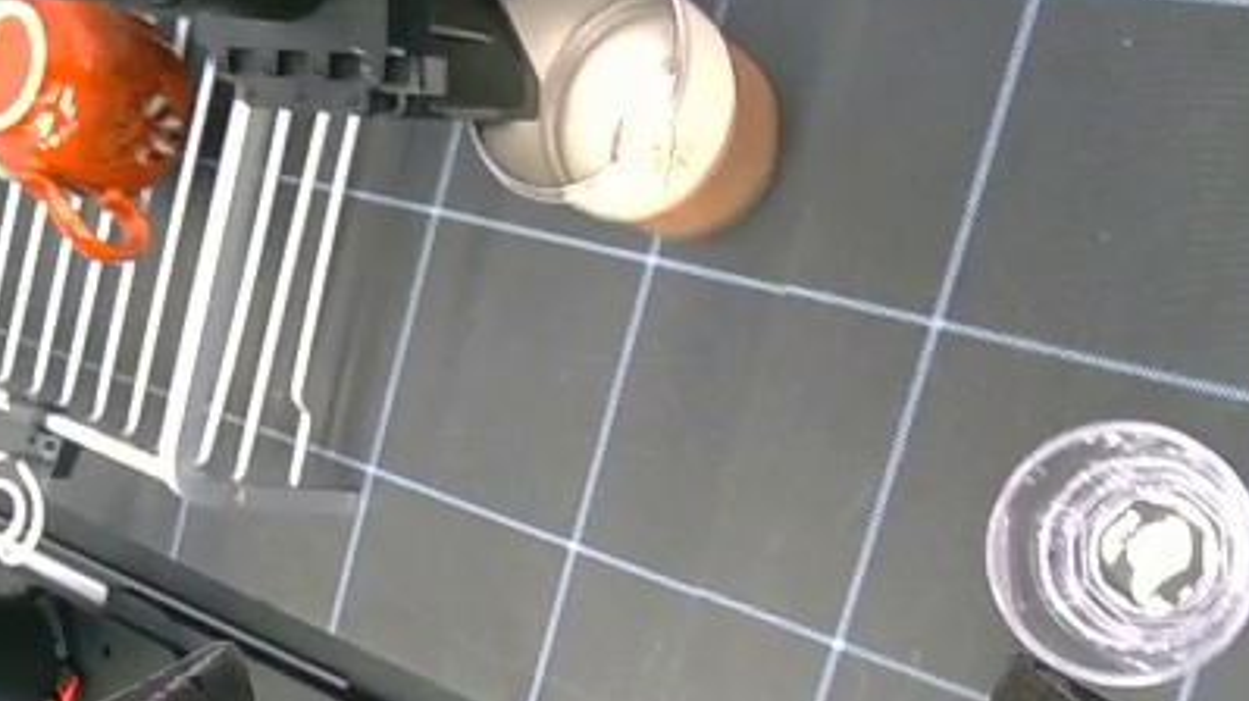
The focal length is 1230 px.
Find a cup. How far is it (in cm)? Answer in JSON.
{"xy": [652, 133], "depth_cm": 36.0}
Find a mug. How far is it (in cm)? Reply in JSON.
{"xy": [76, 95], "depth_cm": 46.3}
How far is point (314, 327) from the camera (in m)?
0.524
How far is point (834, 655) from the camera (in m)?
0.406
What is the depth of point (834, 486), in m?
0.407
